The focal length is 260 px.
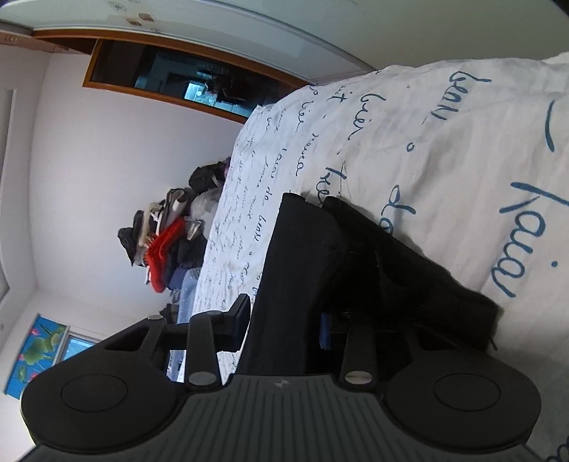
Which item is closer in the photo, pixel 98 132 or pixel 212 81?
pixel 98 132

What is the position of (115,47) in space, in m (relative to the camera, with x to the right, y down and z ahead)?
(-1.750, -1.999, 1.816)

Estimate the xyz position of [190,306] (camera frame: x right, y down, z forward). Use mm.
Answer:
(-482, 359, 1308)

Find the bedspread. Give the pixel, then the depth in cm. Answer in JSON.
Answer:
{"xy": [427, 149], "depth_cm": 8.4}

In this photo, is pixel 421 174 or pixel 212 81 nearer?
pixel 421 174

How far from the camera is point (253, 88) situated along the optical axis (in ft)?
10.851

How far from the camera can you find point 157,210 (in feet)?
7.059

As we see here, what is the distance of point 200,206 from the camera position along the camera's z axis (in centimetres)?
215.2

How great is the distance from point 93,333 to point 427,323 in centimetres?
358.3

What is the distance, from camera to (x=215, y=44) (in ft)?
3.373

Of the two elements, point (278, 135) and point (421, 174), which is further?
point (278, 135)

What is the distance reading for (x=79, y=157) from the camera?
202.4 cm

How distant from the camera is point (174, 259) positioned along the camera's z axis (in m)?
2.022

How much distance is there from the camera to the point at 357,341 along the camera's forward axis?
0.237 feet

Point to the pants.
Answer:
[306,270]

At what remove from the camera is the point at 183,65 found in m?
2.959

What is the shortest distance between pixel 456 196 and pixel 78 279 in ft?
11.937

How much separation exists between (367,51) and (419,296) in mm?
719

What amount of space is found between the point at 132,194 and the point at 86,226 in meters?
0.714
